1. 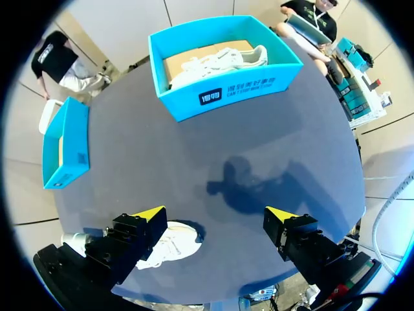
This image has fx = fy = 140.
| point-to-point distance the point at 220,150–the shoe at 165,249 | 292 mm |
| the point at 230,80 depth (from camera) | 258 mm |
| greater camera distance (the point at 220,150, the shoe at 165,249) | the point at 220,150 |
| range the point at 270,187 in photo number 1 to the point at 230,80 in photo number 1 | 286 mm |
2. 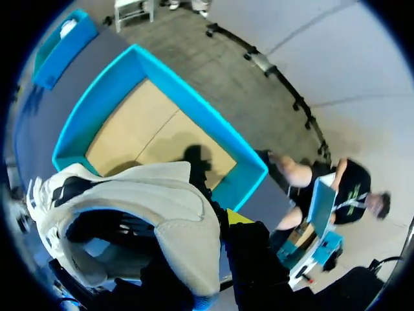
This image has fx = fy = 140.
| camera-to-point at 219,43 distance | 1072 mm |
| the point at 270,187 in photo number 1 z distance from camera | 344 mm |
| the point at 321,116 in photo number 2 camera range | 1261 mm |
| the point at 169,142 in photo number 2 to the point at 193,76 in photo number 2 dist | 1020 mm |
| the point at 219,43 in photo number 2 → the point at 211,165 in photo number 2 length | 1458 mm |
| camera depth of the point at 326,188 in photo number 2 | 616 mm |
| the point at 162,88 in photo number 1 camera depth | 268 mm |
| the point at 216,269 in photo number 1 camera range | 318 mm |
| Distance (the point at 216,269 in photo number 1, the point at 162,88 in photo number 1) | 519 mm |
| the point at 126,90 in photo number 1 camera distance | 389 mm |
